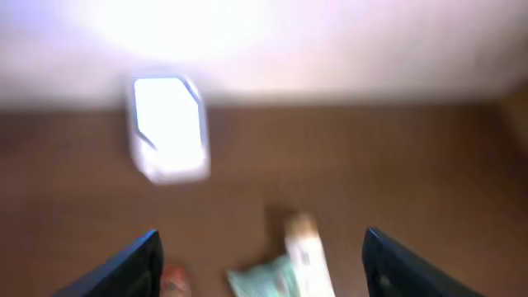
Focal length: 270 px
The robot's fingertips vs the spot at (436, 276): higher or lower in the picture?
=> Higher.
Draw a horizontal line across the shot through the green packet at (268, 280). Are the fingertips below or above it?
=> Above.
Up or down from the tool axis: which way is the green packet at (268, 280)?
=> Down.
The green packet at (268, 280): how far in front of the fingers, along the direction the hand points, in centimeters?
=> 16.4 cm.
